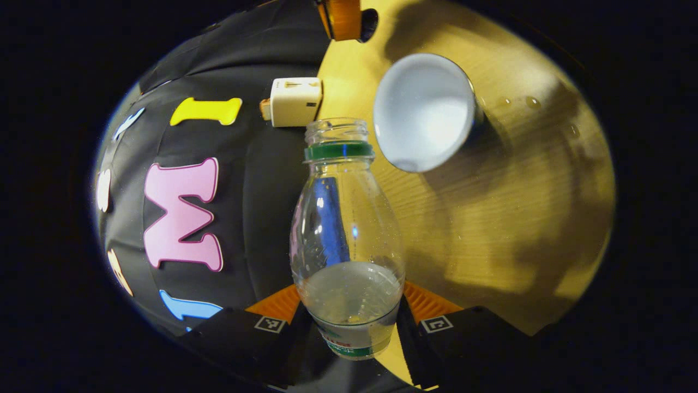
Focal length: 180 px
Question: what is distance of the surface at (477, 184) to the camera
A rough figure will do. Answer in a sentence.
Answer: The z-distance from the camera to the surface at (477, 184) is 0.08 meters.

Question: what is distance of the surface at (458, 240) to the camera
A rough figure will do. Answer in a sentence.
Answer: The z-distance from the camera to the surface at (458, 240) is 0.10 meters.

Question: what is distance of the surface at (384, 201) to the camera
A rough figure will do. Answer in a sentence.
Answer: The z-distance from the camera to the surface at (384, 201) is 0.08 meters.

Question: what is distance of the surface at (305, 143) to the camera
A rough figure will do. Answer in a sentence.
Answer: The z-distance from the camera to the surface at (305, 143) is 0.54 meters.

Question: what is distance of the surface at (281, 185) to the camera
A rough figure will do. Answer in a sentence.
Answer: The z-distance from the camera to the surface at (281, 185) is 0.47 meters.

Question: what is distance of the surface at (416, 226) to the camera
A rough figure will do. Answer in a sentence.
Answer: The z-distance from the camera to the surface at (416, 226) is 0.15 meters.

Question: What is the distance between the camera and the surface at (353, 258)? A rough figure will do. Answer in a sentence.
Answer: The camera's distance to the surface at (353, 258) comes out to 0.07 meters.

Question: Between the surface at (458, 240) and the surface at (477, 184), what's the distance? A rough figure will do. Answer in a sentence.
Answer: The direct distance between the surface at (458, 240) and the surface at (477, 184) works out to 0.05 meters.

